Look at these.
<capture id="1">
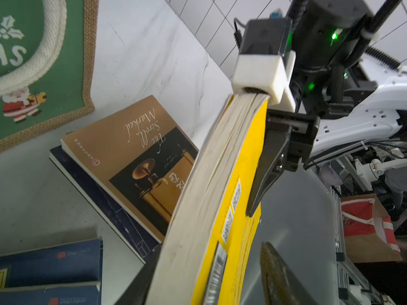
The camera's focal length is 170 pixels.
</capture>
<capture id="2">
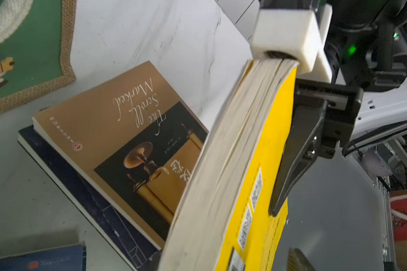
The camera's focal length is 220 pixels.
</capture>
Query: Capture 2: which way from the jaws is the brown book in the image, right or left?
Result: Left.
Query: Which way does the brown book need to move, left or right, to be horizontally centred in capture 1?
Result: Right.
